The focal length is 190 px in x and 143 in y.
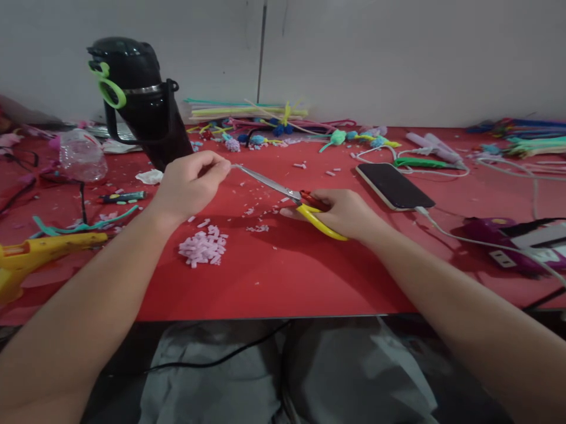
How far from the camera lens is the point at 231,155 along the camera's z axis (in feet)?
1.417

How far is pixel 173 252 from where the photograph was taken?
0.244m

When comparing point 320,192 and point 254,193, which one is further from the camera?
point 254,193

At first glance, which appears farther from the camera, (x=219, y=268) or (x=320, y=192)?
(x=320, y=192)

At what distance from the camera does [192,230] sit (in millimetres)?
272

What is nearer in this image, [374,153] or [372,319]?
[372,319]

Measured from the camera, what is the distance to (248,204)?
32.8 cm

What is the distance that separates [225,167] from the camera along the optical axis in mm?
221

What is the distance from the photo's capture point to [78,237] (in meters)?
0.194

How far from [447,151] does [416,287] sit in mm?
466

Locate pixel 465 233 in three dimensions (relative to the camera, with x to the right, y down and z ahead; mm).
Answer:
(278, 45, 353)

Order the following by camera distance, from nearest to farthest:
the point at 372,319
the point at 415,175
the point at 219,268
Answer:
the point at 219,268 < the point at 372,319 < the point at 415,175

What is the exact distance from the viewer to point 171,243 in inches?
10.00

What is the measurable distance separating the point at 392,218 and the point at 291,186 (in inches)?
7.33

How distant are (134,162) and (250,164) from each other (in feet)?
0.856

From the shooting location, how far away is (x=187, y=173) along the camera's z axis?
0.184 meters

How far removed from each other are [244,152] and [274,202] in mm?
213

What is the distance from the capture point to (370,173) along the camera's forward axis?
0.425m

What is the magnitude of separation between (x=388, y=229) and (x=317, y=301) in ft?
0.467

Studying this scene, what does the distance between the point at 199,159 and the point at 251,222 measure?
0.480 feet

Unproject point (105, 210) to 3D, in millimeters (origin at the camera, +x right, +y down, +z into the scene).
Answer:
(-296, -3, 272)

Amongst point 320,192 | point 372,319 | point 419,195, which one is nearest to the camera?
point 320,192

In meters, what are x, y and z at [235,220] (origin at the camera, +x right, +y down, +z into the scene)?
(-0.078, 0.018, 0.299)
